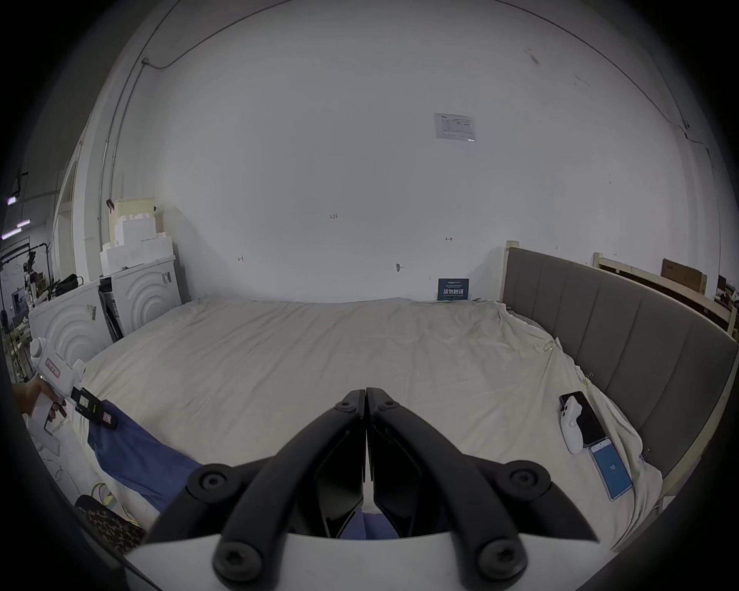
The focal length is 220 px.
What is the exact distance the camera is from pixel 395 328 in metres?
0.843

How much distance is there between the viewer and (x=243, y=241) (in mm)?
1203

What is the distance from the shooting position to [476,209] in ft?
3.364

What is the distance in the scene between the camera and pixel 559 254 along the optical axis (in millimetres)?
1023

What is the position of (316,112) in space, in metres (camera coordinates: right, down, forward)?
(-0.306, -1.044, 0.929)

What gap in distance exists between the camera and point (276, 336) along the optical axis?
2.572 feet

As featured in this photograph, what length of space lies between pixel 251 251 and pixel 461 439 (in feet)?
4.543

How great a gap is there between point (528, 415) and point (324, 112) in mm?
1541

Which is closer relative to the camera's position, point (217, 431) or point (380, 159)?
point (217, 431)

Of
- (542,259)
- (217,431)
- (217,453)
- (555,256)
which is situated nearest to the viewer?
(217,453)

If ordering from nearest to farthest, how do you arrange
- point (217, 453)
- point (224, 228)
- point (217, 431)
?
point (217, 453), point (217, 431), point (224, 228)

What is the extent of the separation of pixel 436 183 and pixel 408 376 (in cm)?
95.3

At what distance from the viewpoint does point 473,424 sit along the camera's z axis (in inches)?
14.78

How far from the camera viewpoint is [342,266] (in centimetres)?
119.3

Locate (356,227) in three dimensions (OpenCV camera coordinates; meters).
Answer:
(-0.070, -0.364, 1.122)

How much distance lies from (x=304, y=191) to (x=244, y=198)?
409 millimetres

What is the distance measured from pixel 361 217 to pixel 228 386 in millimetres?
966

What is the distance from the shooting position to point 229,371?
1.812ft

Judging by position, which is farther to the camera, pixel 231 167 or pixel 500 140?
pixel 231 167

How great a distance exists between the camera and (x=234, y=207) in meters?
1.141

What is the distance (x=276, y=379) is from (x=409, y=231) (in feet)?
3.029

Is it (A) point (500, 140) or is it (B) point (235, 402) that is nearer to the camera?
(B) point (235, 402)

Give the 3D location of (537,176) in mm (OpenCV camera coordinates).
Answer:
(977, -703, 906)
